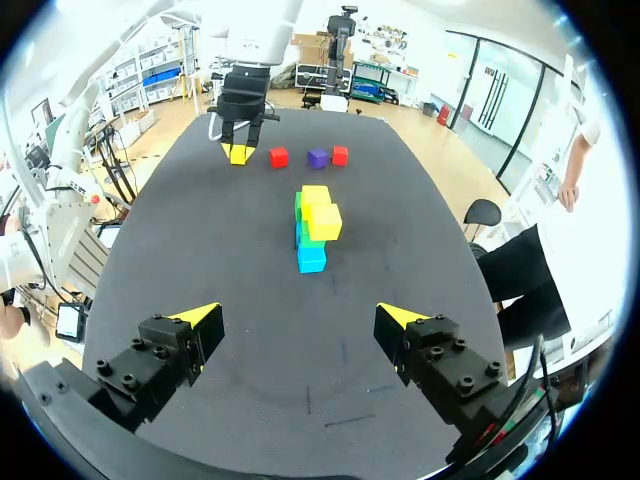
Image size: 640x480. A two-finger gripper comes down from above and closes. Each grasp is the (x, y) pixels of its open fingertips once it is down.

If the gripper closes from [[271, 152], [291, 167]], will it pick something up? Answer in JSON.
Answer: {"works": true}

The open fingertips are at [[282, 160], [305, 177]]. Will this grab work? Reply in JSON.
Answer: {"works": false, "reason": "finger_hits_object"}

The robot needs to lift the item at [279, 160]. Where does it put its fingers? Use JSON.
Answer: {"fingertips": [[265, 162], [291, 158]]}

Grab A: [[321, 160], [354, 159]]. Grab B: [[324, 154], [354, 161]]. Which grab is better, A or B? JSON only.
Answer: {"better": "B", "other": "blocked"}

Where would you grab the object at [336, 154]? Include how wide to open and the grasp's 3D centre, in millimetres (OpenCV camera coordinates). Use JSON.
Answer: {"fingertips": [[327, 156], [351, 161]], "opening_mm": 52, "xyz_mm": [71, -161, 438]}

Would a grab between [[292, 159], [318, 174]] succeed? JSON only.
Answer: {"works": false, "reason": "misses"}

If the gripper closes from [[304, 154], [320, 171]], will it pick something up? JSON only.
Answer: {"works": true}

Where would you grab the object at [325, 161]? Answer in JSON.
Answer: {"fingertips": [[299, 158], [334, 167]]}

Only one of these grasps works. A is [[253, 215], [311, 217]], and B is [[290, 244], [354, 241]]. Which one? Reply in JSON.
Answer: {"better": "B", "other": "finger_hits_object"}

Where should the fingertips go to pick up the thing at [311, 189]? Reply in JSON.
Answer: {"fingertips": [[286, 219], [344, 218]]}

